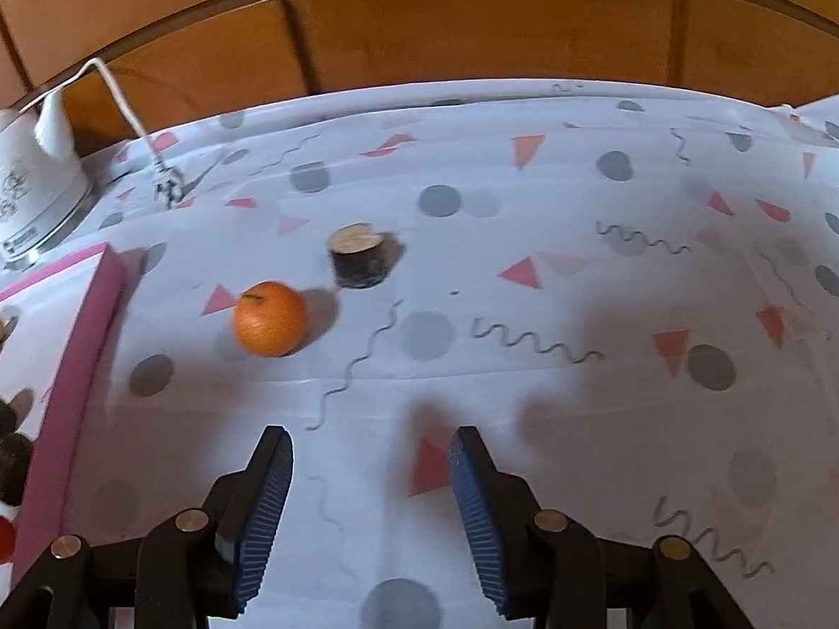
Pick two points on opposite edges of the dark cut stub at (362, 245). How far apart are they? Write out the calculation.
Actual span ≈ 3.8 cm
Opposite edges: (357, 223), (373, 285)
Span in the image = √((373 − 357)² + (285 − 223)²) = 64 px
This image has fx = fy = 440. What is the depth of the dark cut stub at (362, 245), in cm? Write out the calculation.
Distance = focal length × actual span ÷ span in the image = 440 × 3.8 ÷ 64 = 26.1 cm
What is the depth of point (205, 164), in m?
0.42
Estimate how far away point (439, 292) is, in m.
0.24
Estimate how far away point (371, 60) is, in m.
0.38
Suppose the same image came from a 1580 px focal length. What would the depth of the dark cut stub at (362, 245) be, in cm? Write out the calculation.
Distance = focal length × actual span ÷ span in the image = 1580 × 3.8 ÷ 64 = 93.8 cm
